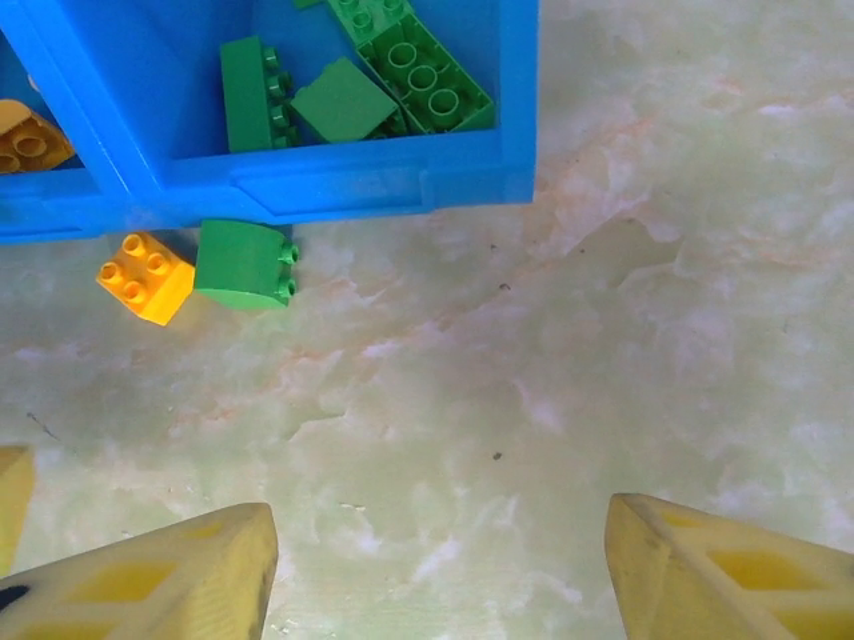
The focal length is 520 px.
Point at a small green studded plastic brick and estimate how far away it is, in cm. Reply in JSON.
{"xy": [342, 106], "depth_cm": 22.0}
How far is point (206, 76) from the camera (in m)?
0.228
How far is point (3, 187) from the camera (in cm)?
20.7
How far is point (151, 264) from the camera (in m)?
0.231
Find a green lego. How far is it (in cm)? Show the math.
Position in the image: (244, 259)
Opposite edges: (196, 261), (290, 271)
Size in the image = √((290 − 196)² + (271 − 261)²) = 95 px
Real size ≈ 4.0 cm
Distance from the camera = focal length × real size / size in the image = 520 × 4.0 / 95 = 21.9 cm
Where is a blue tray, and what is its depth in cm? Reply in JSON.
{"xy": [126, 72], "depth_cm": 17.9}
